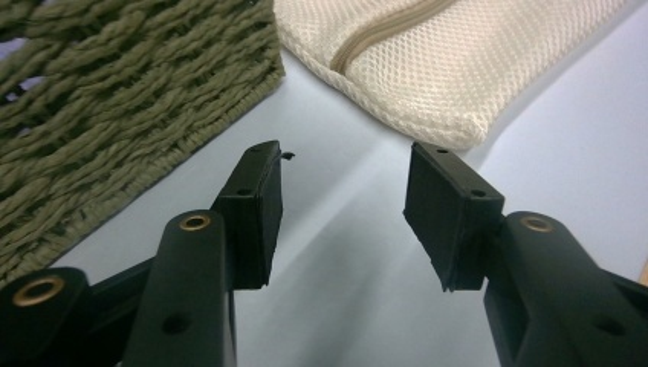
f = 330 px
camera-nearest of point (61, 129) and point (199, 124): point (61, 129)
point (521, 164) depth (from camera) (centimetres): 14.0
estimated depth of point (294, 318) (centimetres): 11.2
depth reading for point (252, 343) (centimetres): 10.9
